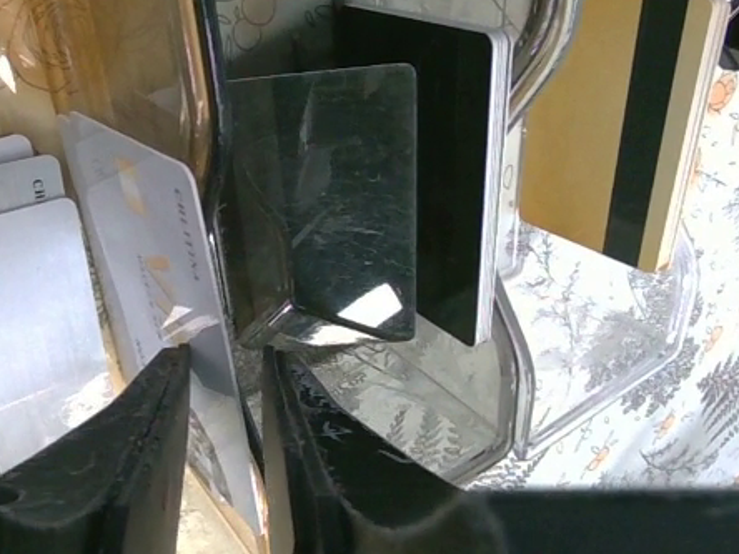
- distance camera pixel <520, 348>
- roughly 20.6 cm
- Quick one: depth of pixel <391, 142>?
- roughly 18.2 cm
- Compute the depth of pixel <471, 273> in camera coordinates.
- roughly 19.1 cm
